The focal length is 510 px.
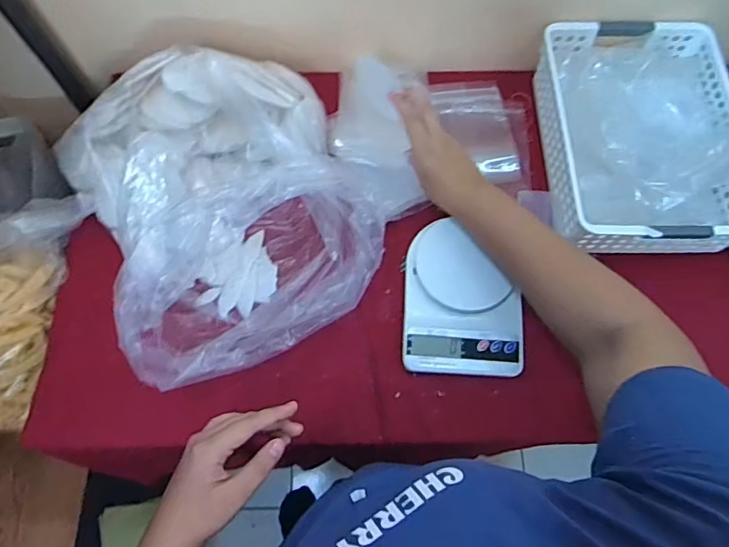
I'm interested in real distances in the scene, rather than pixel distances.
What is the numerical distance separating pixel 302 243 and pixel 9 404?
398 millimetres

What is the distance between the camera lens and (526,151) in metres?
0.68

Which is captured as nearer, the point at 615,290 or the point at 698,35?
the point at 615,290

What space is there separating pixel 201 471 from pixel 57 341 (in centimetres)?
30.2

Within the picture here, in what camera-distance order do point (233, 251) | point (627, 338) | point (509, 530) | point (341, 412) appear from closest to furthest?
point (509, 530) < point (627, 338) < point (341, 412) < point (233, 251)

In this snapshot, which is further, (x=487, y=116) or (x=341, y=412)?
(x=487, y=116)

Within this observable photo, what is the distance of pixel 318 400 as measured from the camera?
1.852ft

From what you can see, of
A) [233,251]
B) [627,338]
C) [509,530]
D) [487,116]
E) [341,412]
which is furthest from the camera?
[487,116]

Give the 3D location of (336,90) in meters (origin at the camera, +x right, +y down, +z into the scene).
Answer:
(-0.039, -0.249, 0.697)

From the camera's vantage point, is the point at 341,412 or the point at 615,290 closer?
the point at 615,290

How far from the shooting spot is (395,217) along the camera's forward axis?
634 millimetres

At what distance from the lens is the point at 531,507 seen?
0.948 feet

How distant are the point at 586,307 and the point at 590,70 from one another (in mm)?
312

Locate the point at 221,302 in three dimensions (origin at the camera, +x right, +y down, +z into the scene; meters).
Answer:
(-0.165, 0.034, 0.593)

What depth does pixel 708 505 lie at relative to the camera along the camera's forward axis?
23.8 cm

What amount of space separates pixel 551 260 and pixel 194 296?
0.39m

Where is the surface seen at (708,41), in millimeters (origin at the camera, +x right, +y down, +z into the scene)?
(440, -297, 657)

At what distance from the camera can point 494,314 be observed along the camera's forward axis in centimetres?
57.1

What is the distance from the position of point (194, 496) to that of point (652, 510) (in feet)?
1.00

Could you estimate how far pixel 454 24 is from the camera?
2.313 ft

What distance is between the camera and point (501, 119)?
70.1cm

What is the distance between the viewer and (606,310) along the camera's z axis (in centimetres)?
45.9

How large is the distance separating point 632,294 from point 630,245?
0.603 ft
